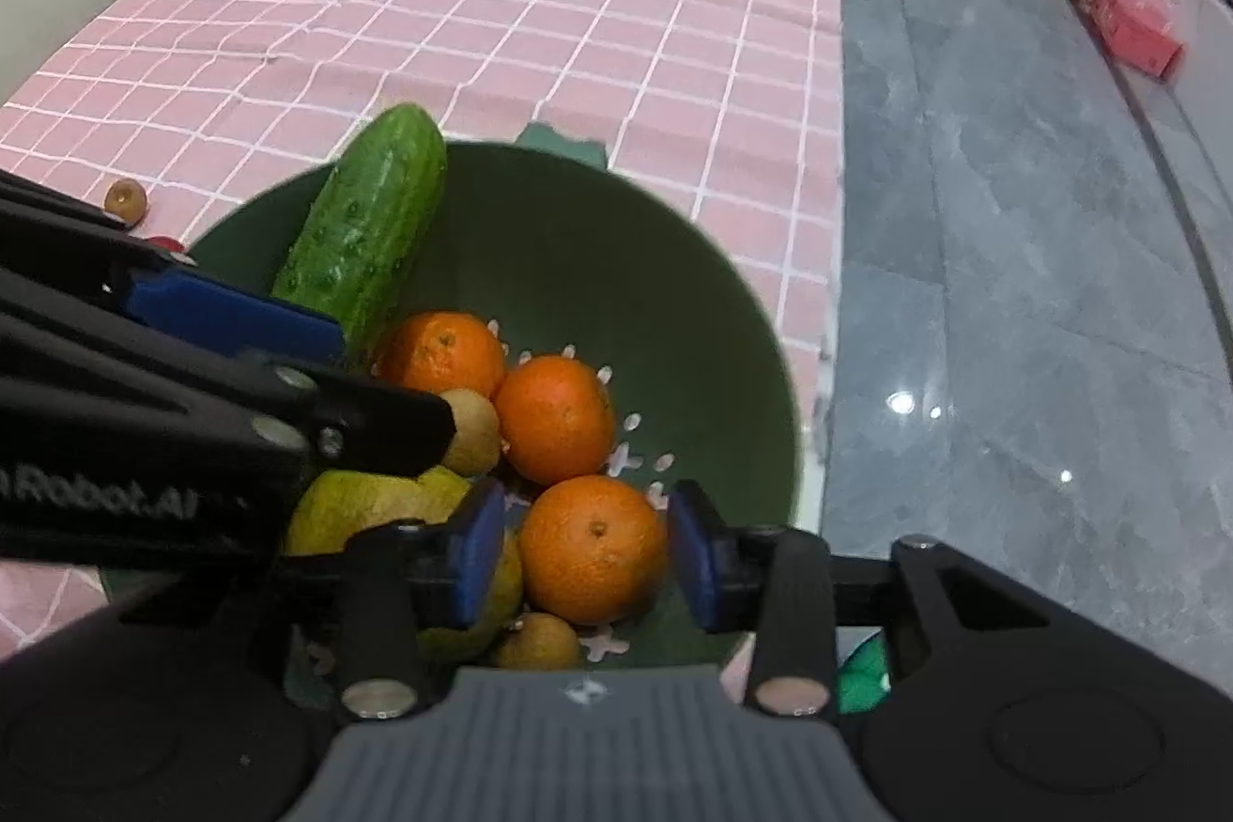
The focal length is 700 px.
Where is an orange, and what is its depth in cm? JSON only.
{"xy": [590, 537], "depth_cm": 19.6}
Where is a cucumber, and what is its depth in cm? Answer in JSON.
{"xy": [350, 257], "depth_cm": 18.7}
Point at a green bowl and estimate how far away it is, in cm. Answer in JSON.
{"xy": [548, 244], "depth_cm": 24.4}
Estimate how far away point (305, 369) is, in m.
0.11
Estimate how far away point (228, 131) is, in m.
0.35
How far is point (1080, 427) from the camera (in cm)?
73.0
